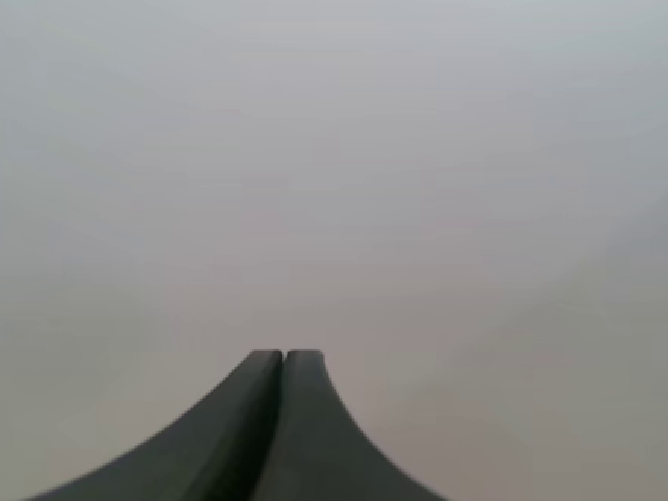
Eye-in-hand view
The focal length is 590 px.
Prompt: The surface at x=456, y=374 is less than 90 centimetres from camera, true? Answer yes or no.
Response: Yes

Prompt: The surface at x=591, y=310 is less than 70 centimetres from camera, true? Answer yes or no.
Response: Yes

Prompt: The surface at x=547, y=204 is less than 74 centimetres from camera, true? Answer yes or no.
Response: Yes

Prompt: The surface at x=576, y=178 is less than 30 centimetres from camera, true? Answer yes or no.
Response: No

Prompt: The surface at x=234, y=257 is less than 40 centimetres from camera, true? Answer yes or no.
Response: No

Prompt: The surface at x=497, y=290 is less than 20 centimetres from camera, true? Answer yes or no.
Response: No

